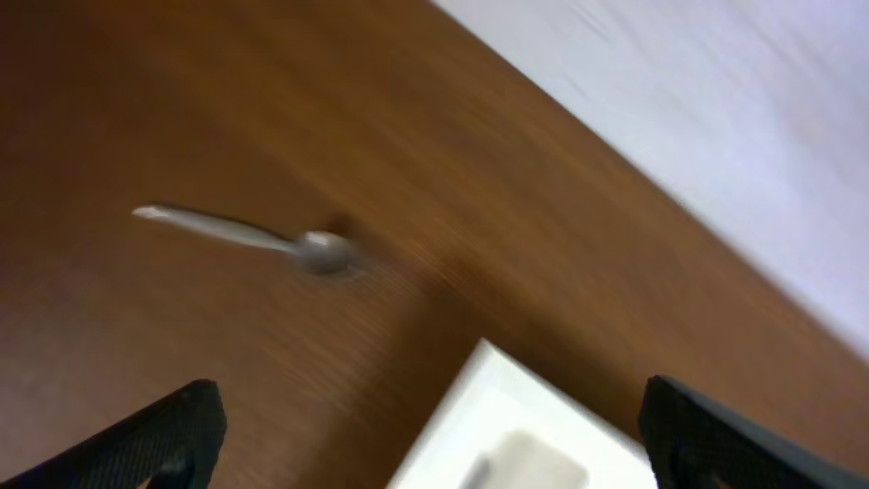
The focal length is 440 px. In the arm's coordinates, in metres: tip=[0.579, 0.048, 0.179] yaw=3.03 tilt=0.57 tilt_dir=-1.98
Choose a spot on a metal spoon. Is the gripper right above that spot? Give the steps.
Metal spoon: pixel (321, 250)
Where the gripper would land: (379, 325)
Offset right in the image ≈ -0.036 m
Offset up in the image ≈ 0.046 m
Image right, in the arm's axes = (cos(yaw), sin(yaw)) = (cos(3.03), sin(3.03)) = (-0.994, 0.111)
Image up, in the arm's axes = (-sin(yaw), cos(yaw)) = (-0.111, -0.994)
Move = offset right × image right + offset up × image up = -0.036 × (-0.994, 0.111) + 0.046 × (-0.111, -0.994) = (0.031, -0.050) m
Target = tip + move = (0.579, 0.048) + (0.031, -0.050) = (0.610, -0.002) m
Distance to move = √(0.031² + (-0.050)²) = 0.059 m
Lined up (within 0.02 m)? 0.059 ≥ 0.02, so no
